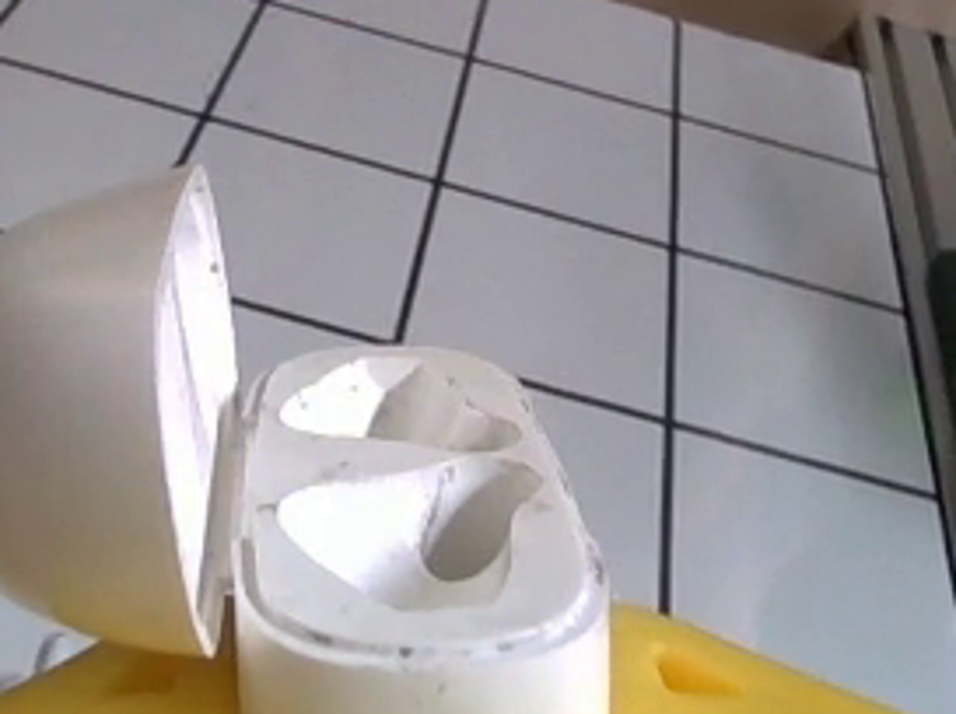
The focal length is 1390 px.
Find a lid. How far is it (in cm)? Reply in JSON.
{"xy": [78, 351], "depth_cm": 6.9}
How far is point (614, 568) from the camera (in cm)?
43.6
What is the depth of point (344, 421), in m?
0.09
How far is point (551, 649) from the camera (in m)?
0.07
